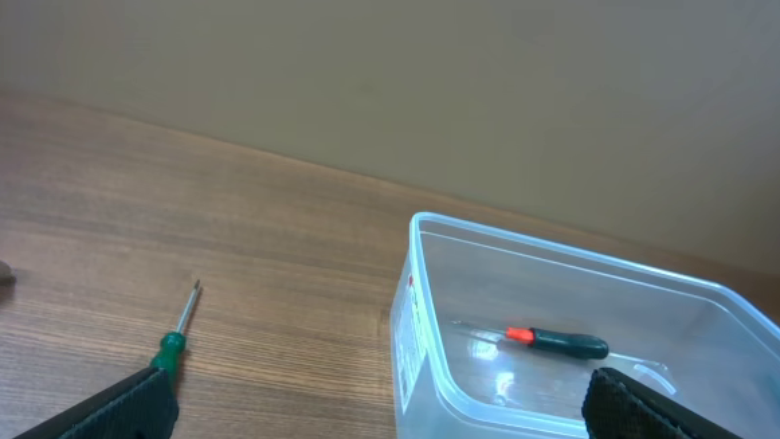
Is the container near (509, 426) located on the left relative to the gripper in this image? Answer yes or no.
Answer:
no
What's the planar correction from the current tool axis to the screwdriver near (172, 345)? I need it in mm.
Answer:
133 mm left / 112 mm down
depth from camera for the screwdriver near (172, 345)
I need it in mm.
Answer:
roughly 276 mm
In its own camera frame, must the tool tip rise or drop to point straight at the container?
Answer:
down
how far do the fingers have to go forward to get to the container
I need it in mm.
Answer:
roughly 69 mm
